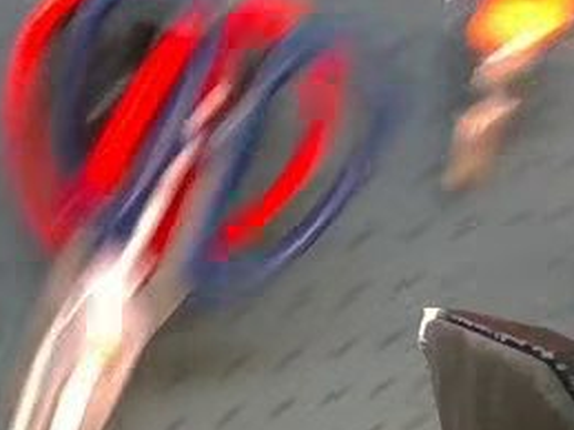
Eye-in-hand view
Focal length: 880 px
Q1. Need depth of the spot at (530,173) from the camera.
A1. 346 mm.

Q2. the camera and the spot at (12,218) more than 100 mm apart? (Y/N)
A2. Y.

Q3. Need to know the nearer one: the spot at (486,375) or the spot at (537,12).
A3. The spot at (486,375).

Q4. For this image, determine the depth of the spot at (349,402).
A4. 363 mm.

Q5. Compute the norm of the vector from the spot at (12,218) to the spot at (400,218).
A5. 141 mm.

